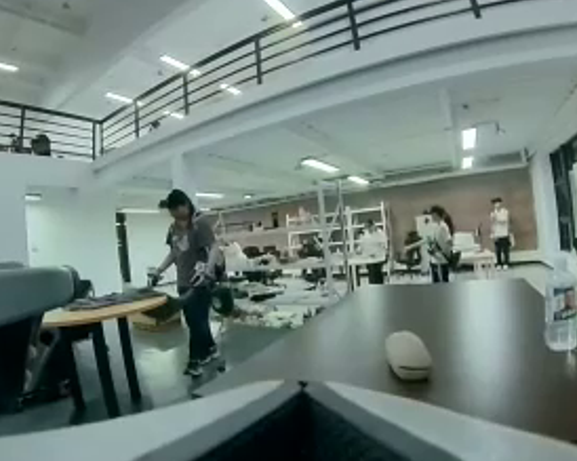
Input: Has pixel <9, 184> got more than 6.5 m of space between it and the camera?
Output: No.
Input: Which is nearer in depth, pixel <78, 417> or pixel <377, 7>?
Output: Pixel <78, 417>.
Input: Compute the depth of the table @ <531, 390> in camera coordinates. Not visible? Then just say "not visible".
Output: 0.43 m.
